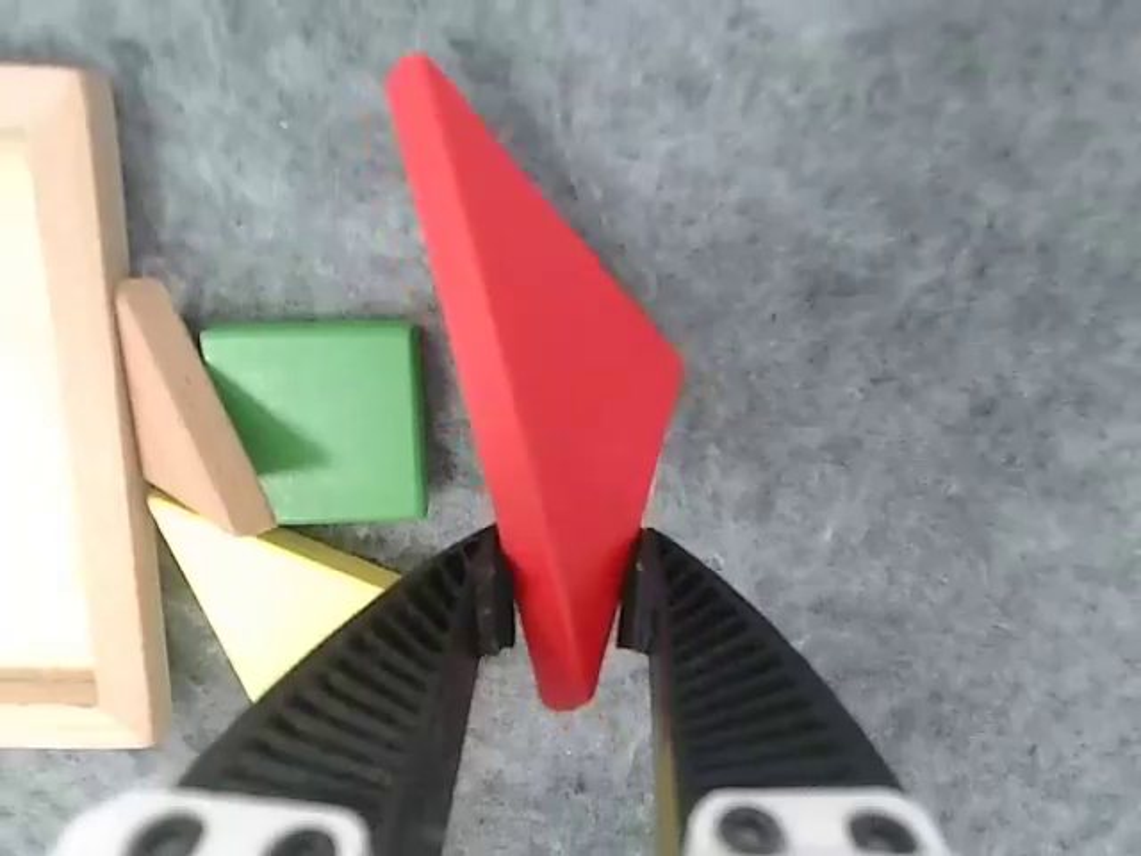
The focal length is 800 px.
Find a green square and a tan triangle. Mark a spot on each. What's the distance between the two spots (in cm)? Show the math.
Green square: at (323, 419), depth: about 14.2 cm
Tan triangle: at (180, 411), depth: about 13.4 cm
Offset in the image plane: about 2.1 cm
Depth offset = 14.2 - 13.4 = 0.8 cm
Distance = sqrt(offset in the image plane^2 + depth offset^2) = sqrt(2.1^2 + 0.8^2) = 2.2 cm
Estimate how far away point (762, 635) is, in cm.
10.4
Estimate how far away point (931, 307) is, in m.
0.15
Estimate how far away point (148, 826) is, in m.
0.07
